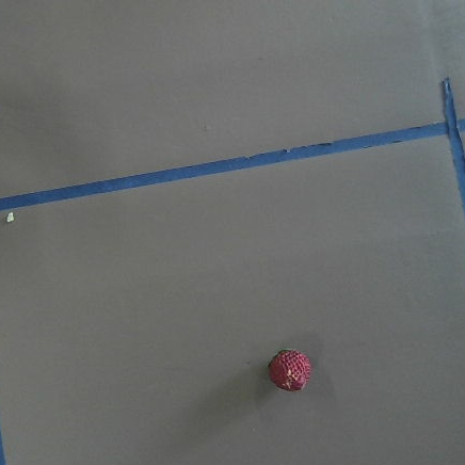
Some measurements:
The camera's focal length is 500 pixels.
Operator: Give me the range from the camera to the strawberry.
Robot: Its depth is about 0.361 m.
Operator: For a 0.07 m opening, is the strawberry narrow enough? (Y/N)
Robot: Y
